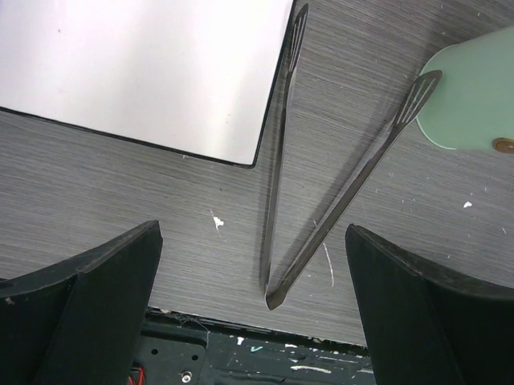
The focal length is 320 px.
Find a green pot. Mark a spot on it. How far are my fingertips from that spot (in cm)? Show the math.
Where the fingertips would meet: at (252, 229), depth ≈ 14.9 cm
Green pot: at (468, 112), depth ≈ 25.9 cm
Forward = object depth - fingertip depth = 25.9 - 14.9 = 11.0 cm
Right of the fingertips ≈ 17.8 cm
Down from the fingertips ≈ -8.5 cm
Straight-line distance = sqrt(forward^2 + right^2 + down^2) = sqrt(11.0^2 + 17.8^2 + (-8.5)^2) = 22.6 cm
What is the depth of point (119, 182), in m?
0.279
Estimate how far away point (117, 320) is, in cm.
10.3
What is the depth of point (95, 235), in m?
0.284
